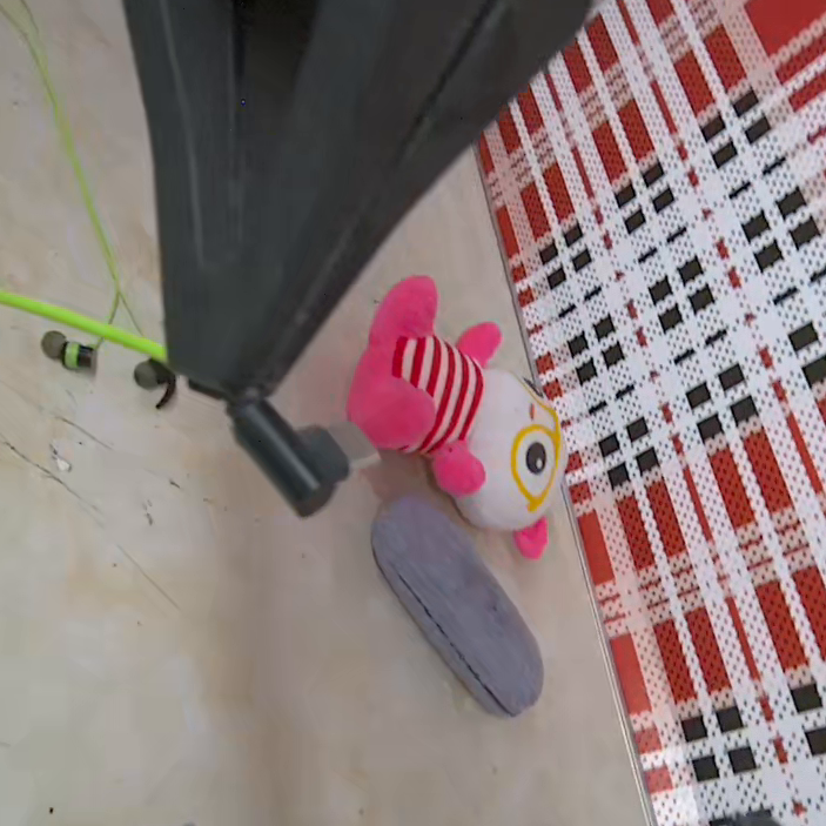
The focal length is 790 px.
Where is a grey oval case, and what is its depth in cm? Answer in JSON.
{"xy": [457, 622], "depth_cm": 50.3}
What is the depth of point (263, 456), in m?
0.119
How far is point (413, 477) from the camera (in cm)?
58.1
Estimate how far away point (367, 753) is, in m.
0.451
